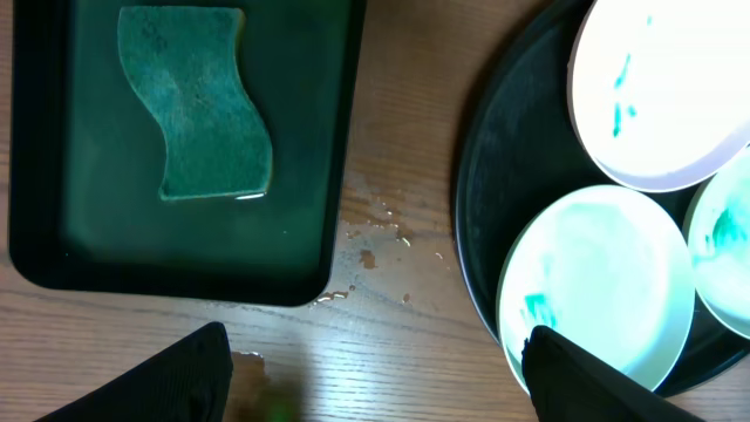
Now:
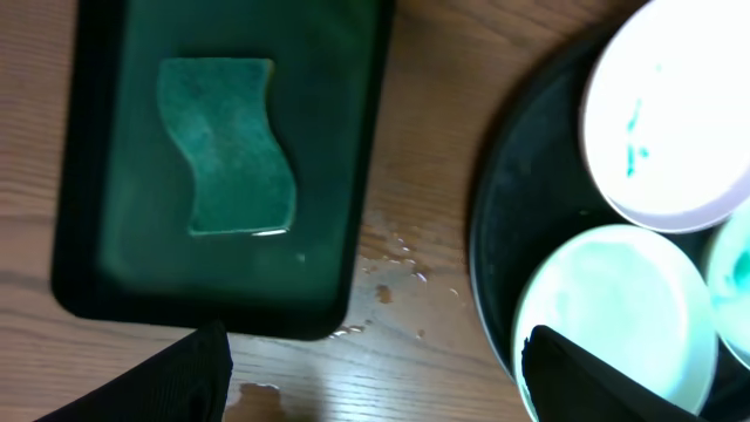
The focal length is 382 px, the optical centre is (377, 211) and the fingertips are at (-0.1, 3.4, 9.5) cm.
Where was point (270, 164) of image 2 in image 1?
[243, 123]
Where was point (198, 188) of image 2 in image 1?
[167, 149]
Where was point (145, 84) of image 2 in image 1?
[104, 37]
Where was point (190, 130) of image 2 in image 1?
[155, 86]
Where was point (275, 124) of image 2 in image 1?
[248, 80]
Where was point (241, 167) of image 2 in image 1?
[213, 126]
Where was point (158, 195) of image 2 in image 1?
[125, 158]
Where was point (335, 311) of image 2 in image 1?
[318, 277]
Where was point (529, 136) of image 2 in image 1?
[515, 94]
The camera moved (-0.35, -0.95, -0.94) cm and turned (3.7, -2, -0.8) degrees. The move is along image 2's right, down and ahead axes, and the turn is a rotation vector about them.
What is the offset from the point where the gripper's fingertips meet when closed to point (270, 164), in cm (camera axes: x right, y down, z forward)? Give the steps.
Match in image 1: (243, 123)
Lens distortion: small
Corrected for the turn = (243, 123) rotated by (-3.7, 2, 0.8) degrees = (260, 148)
Shift in y = 148 - 164 = -16 px
Pixels from centre = 148 - 211 = -63 px
Depth = (focal length * move down - pixels from centre * move ahead) / shift = (382 * (-0.95) - (-63) * (-0.94)) / (-16) = (-362.9 - 59.22) / (-16) = -422.12 / (-16) = 26.4 cm
Right of the camera = (x - centre x) * depth / focal length = (270 - 377) * 26.4 / 382 = -7.4 cm
Down from the camera = (y - centre y) * depth / focal length = (164 - 211) * 26.4 / 382 = -3.2 cm
Offset = (right, down, depth) - fingertips = (-7.4, -3.2, 26.4) - (-0.1, 3.4, 9.5) = (-7.3, -6.6, 16.9) cm
Would the fingertips close on that exact spot? no
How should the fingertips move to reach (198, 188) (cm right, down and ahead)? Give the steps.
Match in image 1: (167, 149)
Lens distortion: small
Corrected for the turn = (167, 149) rotated by (-3.7, 2, 0.8) degrees = (186, 172)
Shift in y = 172 - 188 = -16 px
Pixels from centre = 172 - 211 = -39 px
Depth = (focal length * move down - pixels from centre * move ahead) / shift = (382 * (-0.95) - (-39) * (-0.94)) / (-16) = (-362.9 - 36.66) / (-16) = -399.56 / (-16) = 25.0 cm
Right of the camera = (x - centre x) * depth / focal length = (198 - 377) * 25.0 / 382 = -11.7 cm
Down from the camera = (y - centre y) * depth / focal length = (188 - 211) * 25.0 / 382 = -1.5 cm
Offset = (right, down, depth) - fingertips = (-11.7, -1.5, 25.0) - (-0.1, 3.4, 9.5) = (-11.6, -4.9, 15.5) cm
Would the fingertips close on that exact spot? no
